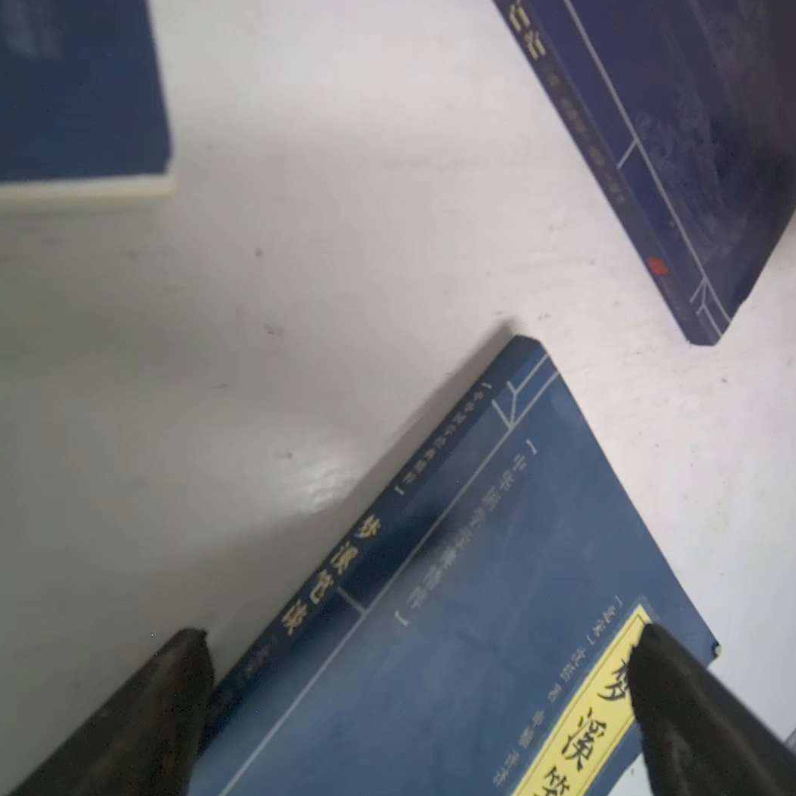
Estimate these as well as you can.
(1) lateral/vertical alignment correction for the yellow title label at column 594, row 722
I need it in centimeters.
Solution: right by 5.2 cm, down by 7.4 cm
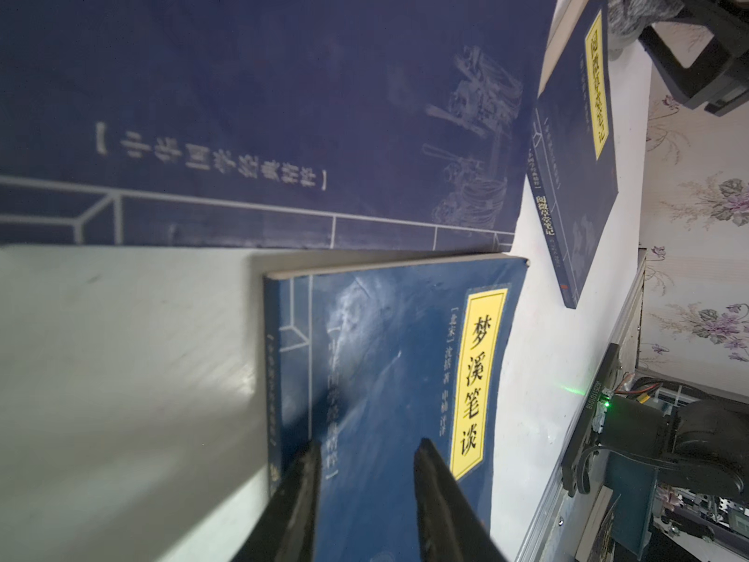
(2) lateral/vertical alignment correction for the yellow title label at column 481, row 321
I need it in centimeters.
Solution: right by 5.4 cm, up by 0.1 cm
